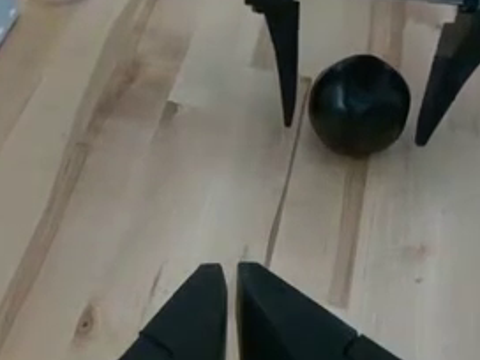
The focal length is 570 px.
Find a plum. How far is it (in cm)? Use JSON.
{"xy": [359, 108], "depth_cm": 31.2}
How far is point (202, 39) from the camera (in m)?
0.402
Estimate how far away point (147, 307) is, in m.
0.297
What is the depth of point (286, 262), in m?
0.308
